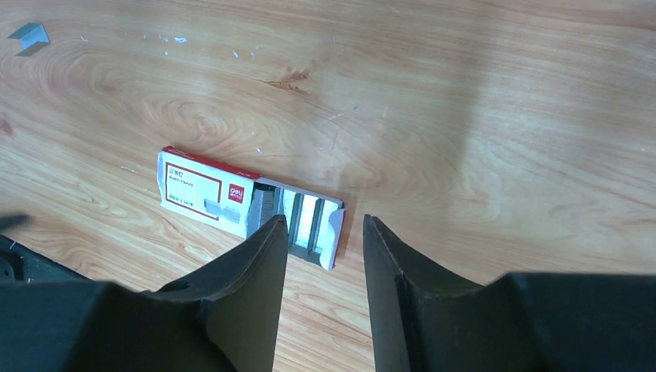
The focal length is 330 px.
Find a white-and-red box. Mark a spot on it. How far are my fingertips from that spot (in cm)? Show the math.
Where the fingertips would meet: at (311, 224), depth ≈ 14.9 cm
White-and-red box: at (203, 185), depth ≈ 19.9 cm
Ahead = object depth - fingertip depth = 19.9 - 14.9 = 5.0 cm
Right of the fingertips ≈ -6.7 cm
Down from the fingertips ≈ -1.7 cm
Straight-line distance = sqrt(ahead^2 + right^2 + down^2) = sqrt(5.0^2 + (-6.7)^2 + (-1.7)^2) = 8.5 cm
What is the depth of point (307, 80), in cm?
17.1
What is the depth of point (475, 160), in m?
0.154
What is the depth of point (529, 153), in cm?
14.5
